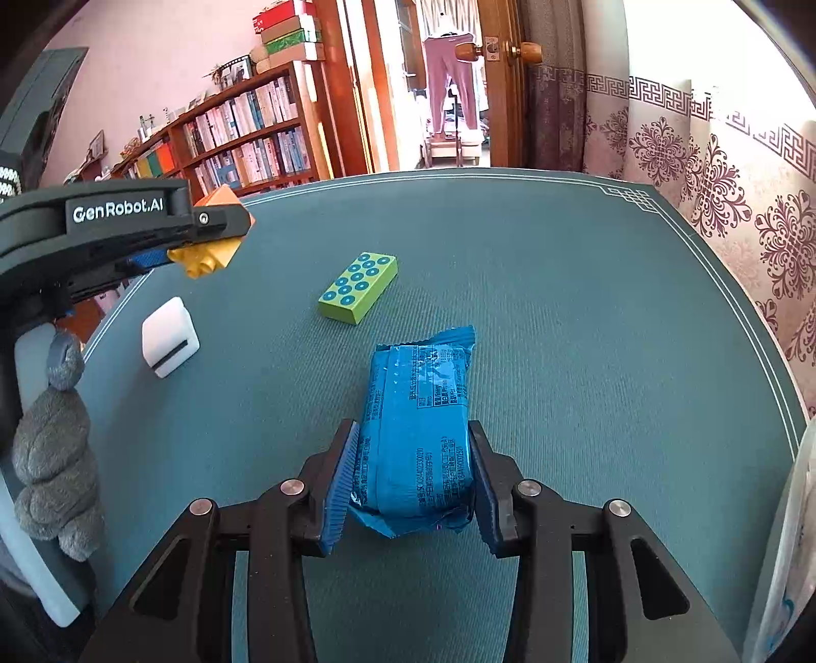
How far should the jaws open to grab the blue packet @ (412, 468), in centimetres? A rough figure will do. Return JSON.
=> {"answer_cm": 4}
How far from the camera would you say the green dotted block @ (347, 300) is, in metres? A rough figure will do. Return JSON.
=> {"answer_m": 0.20}
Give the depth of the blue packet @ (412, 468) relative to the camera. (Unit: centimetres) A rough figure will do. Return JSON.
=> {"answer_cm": 10}
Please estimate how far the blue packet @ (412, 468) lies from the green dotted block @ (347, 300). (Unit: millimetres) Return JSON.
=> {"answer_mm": 126}
